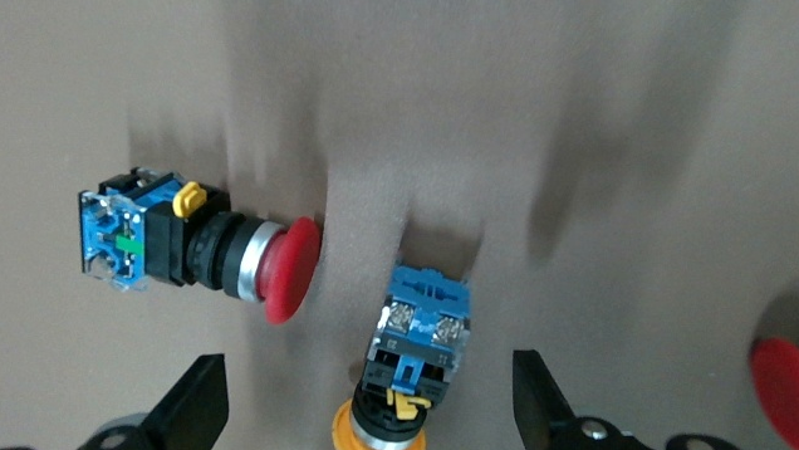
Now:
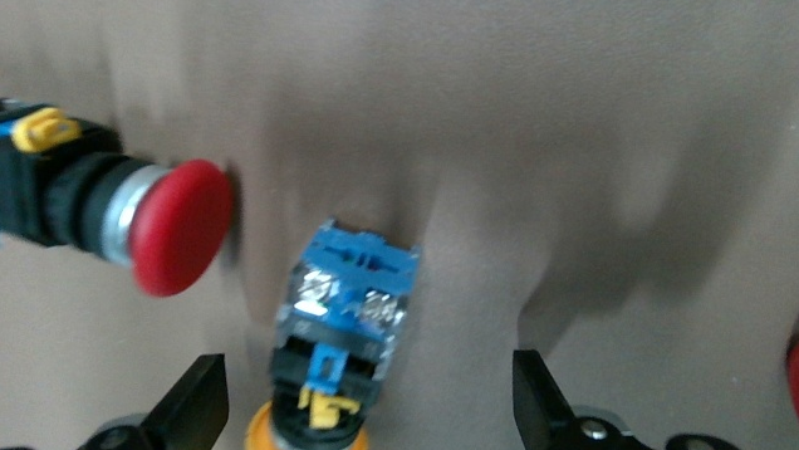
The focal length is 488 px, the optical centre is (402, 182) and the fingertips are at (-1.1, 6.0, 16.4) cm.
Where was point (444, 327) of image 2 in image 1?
[484, 339]
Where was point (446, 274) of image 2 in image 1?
[487, 297]
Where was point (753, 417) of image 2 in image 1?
[727, 409]
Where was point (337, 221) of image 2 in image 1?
[404, 259]
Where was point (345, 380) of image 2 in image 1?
[421, 383]
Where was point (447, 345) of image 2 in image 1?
[487, 353]
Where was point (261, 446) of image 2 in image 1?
[345, 438]
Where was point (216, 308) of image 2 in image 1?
[307, 327]
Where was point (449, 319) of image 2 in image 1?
[488, 333]
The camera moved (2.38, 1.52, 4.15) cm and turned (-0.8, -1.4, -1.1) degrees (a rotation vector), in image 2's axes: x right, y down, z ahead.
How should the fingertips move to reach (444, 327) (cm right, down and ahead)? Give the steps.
Same point in image 1: (484, 339)
Lens distortion: small
Corrected for the turn = (484, 339) rotated by (0.8, 1.4, 1.1) degrees = (493, 334)
Shift in x = 493 - 444 = 49 px
Pixels from centre = 493 - 402 = 91 px
Depth = (focal length * move right - pixels from centre * move ahead) / shift = (488 * 2.38 - 91 * 4.15) / 49 = (1161.44 - 377.65) / 49 = 783.79 / 49 = 16.0 cm
Right of the camera = (x - centre x) * depth / focal length = (444 - 402) * 16.0 / 488 = 1.4 cm
Down from the camera = (y - centre y) * depth / focal length = (327 - 182) * 16.0 / 488 = 4.8 cm
From the fingertips = (right, down, depth) - fingertips = (1.4, 4.8, 16.0) - (-1.1, 6.0, 16.4) = (2.5, -1.2, -0.4) cm
Between the fingers? maybe
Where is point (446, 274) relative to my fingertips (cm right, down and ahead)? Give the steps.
Same point in image 1: (487, 297)
Lens distortion: small
Corrected for the turn = (487, 297) rotated by (0.8, 1.4, 1.1) degrees = (497, 292)
Shift in x = 497 - 446 = 51 px
Pixels from centre = 497 - 402 = 95 px
Depth = (focal length * move right - pixels from centre * move ahead) / shift = (488 * 2.38 - 95 * 4.15) / 51 = (1161.44 - 394.25) / 51 = 767.19 / 51 = 15.0 cm
Right of the camera = (x - centre x) * depth / focal length = (446 - 402) * 15.0 / 488 = 1.4 cm
Down from the camera = (y - centre y) * depth / focal length = (274 - 182) * 15.0 / 488 = 2.8 cm
From the fingertips = (right, down, depth) - fingertips = (1.4, 2.8, 15.0) - (-1.1, 6.0, 16.4) = (2.5, -3.2, -1.4) cm
Between the fingers? no
